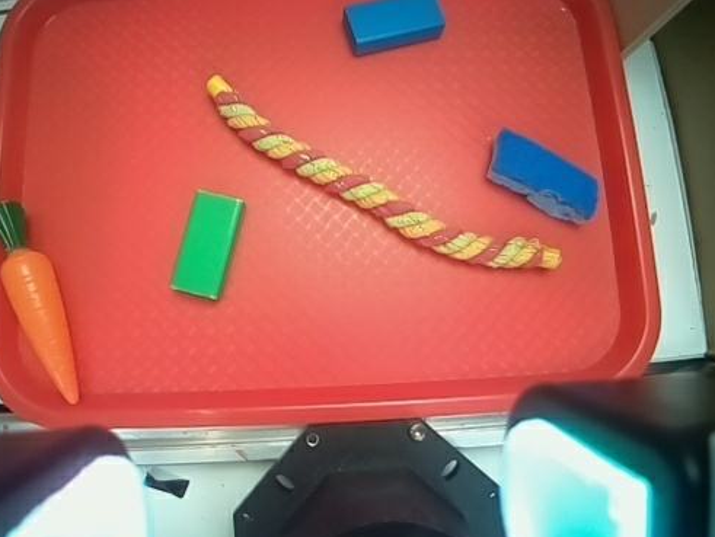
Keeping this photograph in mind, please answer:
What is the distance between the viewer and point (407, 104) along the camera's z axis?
1.056ft

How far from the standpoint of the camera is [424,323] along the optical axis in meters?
0.309

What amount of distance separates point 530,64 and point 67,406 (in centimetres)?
37.6

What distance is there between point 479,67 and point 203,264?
22.7cm

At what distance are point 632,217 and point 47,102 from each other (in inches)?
15.68

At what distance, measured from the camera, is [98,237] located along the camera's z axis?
29.9 cm

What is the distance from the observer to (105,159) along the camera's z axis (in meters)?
0.304

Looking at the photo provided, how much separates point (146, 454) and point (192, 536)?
2.34 inches

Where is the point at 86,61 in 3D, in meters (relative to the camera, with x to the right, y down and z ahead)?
(-0.186, -0.142, 0.309)

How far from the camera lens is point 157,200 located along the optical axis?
1.000 ft

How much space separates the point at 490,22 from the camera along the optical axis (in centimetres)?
33.2

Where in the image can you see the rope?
(374,200)

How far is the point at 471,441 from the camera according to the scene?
30.6cm

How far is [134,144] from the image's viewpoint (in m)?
0.307

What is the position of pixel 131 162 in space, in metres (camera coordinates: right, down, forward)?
(-0.149, -0.070, 0.306)
